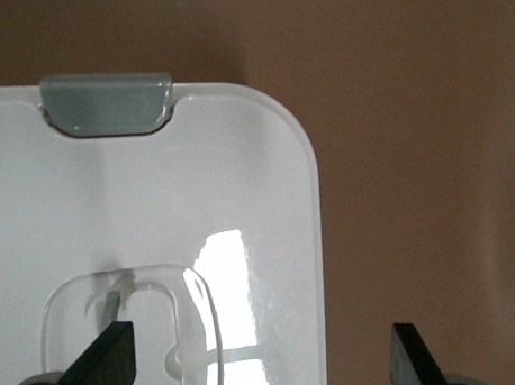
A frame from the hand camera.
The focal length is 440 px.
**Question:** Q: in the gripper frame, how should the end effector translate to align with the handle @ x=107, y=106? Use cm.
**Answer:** 8.4 left, then 9.6 up

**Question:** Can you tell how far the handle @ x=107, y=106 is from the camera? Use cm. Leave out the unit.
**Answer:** 22.4

